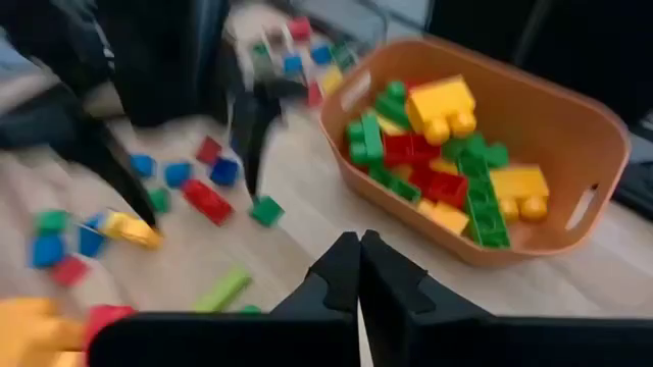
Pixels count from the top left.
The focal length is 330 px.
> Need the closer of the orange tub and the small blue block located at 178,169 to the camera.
the orange tub
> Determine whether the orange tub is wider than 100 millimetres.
yes
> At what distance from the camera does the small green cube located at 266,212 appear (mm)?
approximately 423 millimetres
